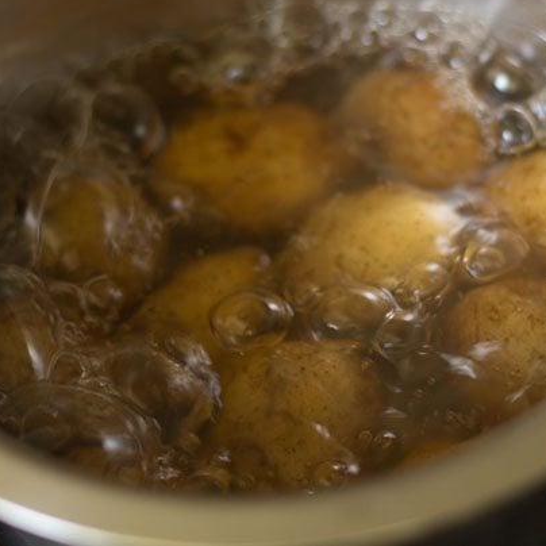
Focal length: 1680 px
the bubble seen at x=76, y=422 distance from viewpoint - 16 inches
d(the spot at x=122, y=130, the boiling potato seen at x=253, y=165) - 2 inches
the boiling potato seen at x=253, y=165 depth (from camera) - 18 inches
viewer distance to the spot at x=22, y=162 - 19 inches
